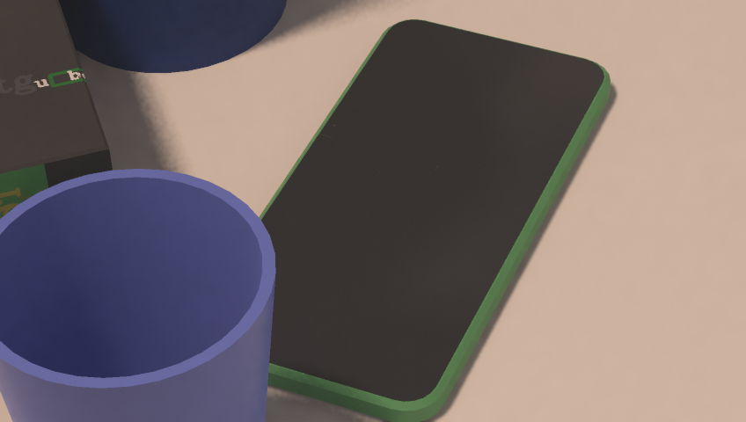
From where the picture was taken, the phone at (419, 212) is about 635 millimeters away.
From the viewpoint of this photo, the surface at (228, 337) is 488 millimeters away.
Between the surface at (530, 92) and the surface at (227, 203), the object deeper in the scene is the surface at (530, 92).
Measured from the camera, the surface at (276, 343) is 599 millimeters away.
The surface at (71, 278) is at a depth of 538 millimeters.
From the viewpoint of this photo, the surface at (110, 270) is 542 millimeters away.
In camera coordinates, the surface at (371, 403) has a depth of 585 millimeters.
